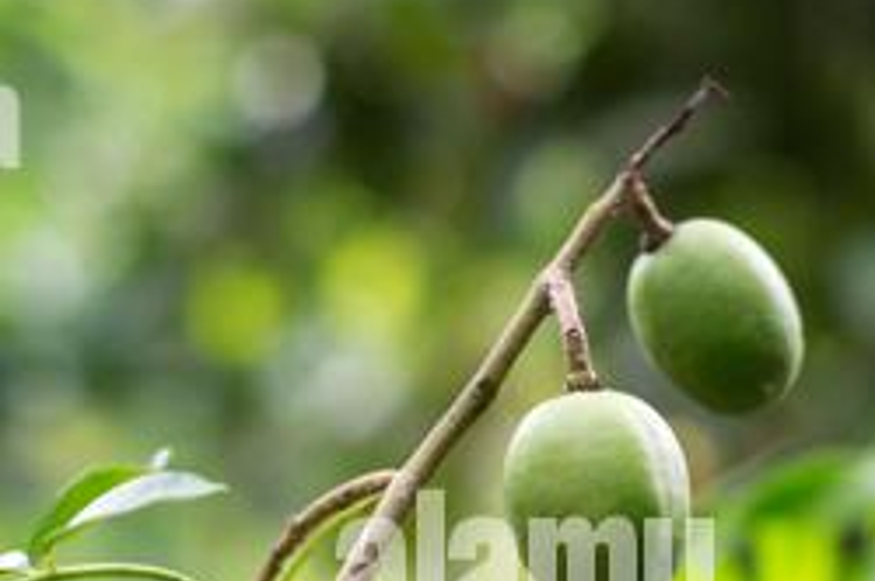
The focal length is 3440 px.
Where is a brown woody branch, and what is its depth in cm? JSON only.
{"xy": [379, 537], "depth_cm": 87.9}
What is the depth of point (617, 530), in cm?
89.8
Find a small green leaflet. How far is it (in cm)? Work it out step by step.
Location: (113, 498)
Edges: (36, 526), (215, 481)
Apparent size = sqrt((215 - 36)**2 + (526 - 481)**2) = 185 px
Physical size ~ 4.8 cm
Depth = focal length * physical size / apparent size = 3440 * 4.8 / 185 = 89.3 cm
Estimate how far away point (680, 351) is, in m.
0.965
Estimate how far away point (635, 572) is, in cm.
90.2
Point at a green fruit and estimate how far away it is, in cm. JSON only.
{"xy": [596, 502], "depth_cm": 89.4}
